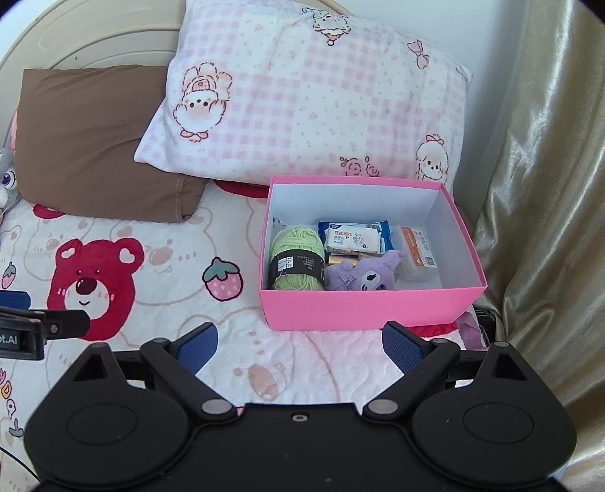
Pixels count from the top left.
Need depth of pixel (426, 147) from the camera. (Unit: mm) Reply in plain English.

From the viewpoint of this photo, pixel (426, 147) is 495 millimetres away.

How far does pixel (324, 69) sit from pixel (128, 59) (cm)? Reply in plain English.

distance from pixel (128, 59) to pixel (324, 69) is roughly 47.2 centimetres

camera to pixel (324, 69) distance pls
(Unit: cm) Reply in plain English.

Seen from the camera, pixel (324, 69) lies at a depth of 42.8 centimetres.

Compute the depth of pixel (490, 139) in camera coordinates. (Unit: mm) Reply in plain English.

The distance from the camera to pixel (490, 139) is 710 millimetres.

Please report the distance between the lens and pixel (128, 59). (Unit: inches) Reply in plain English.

In camera coordinates, pixel (128, 59) has a depth of 17.6 inches.

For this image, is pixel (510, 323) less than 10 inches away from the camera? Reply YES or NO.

NO.

